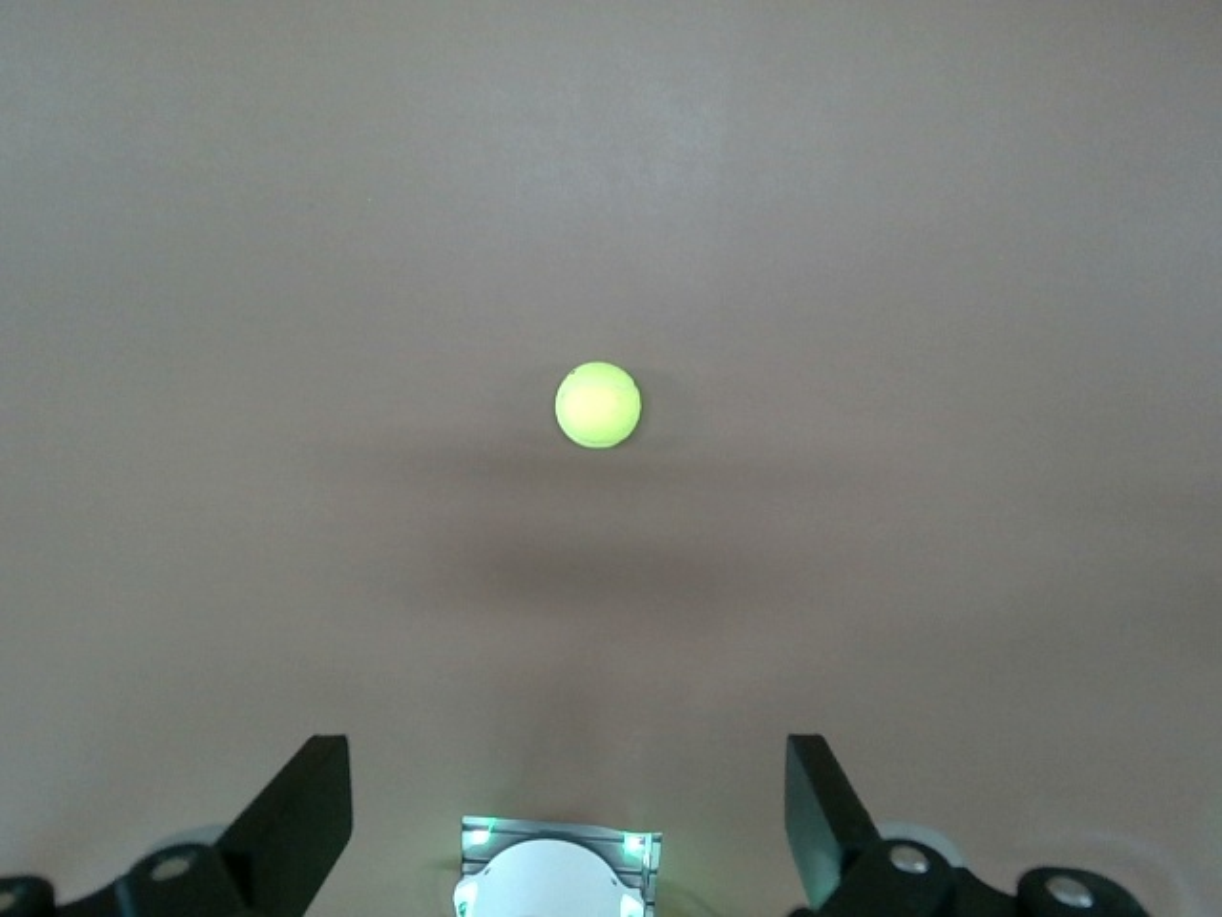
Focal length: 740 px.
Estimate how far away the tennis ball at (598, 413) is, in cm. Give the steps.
Real size ≈ 6.6 cm
Endpoints: (598, 362), (598, 447)
Size in pixels = 447 - 362 = 85 px
Depth = focal length · real size / size in pixels = 740 · 6.6 / 85 = 57.5 cm
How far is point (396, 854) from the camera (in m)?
0.722
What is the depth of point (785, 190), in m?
0.550
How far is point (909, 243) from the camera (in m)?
0.558
